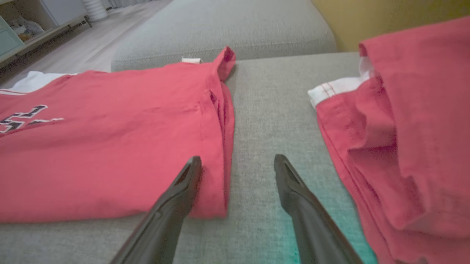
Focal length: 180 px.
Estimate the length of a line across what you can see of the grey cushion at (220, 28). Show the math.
Real span ≈ 48.3 cm
Endpoints: (128, 37), (323, 19)
Span in the image = √((323 − 128)² + (37 − 19)²) = 196 px
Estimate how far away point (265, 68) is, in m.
0.218
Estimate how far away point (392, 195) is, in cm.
8.6
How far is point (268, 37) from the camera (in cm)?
36.3
